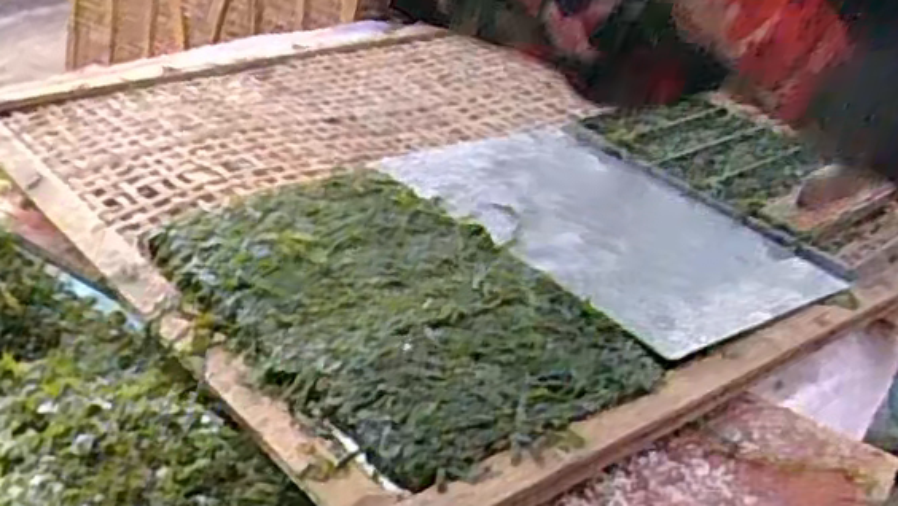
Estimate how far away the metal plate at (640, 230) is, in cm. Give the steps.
Edges: (379, 164), (846, 287)
Actual span ≈ 47.6 cm
Span in the image = √((846 - 379)² + (287 - 164)²) = 483 px
Focal length ≈ 940 px
Distance = focal length · actual span / span in the image = 940 · 47.6 / 483 = 92.6 cm
